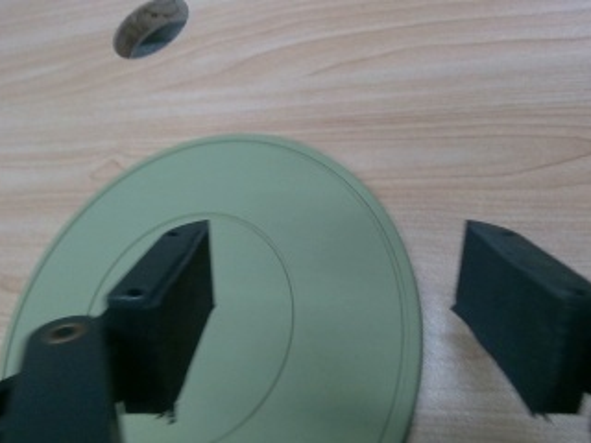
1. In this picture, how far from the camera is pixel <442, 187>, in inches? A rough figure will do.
6
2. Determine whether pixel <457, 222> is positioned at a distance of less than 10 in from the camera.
Yes.
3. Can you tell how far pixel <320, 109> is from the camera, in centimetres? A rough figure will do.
17
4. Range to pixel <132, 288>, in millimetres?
71
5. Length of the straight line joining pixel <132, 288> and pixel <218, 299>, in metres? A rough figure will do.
0.07
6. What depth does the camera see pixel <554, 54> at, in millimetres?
150
